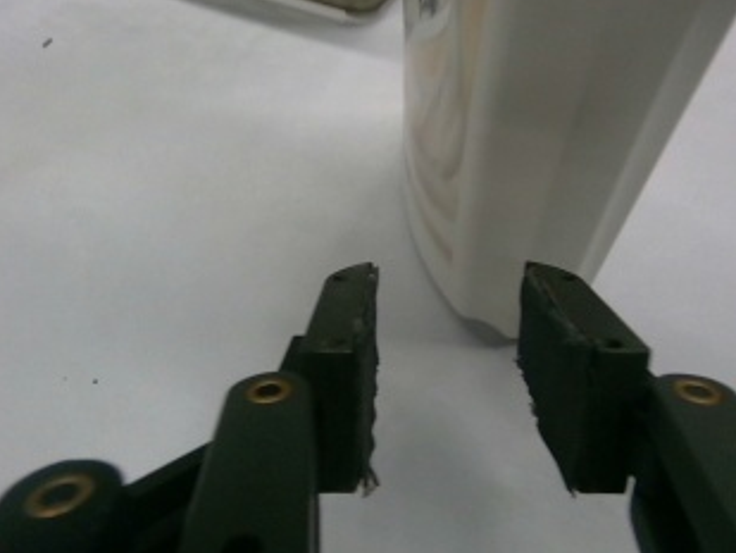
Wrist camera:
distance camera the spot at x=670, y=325 6.0 in from the camera.
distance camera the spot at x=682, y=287 6.2 in from the camera.
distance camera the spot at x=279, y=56 9.0 in from the camera.
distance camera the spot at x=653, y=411 2.6 in from the camera.
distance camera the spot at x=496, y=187 4.3 in from the camera.
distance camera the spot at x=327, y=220 7.2 in from the camera.
